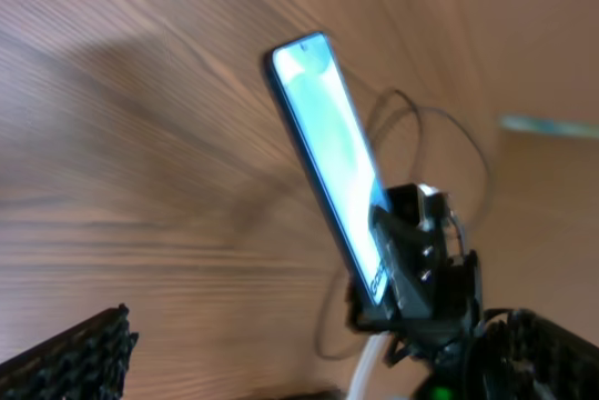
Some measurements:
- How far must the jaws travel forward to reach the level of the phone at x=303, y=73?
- approx. 4.8 in
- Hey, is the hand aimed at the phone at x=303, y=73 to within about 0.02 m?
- nope
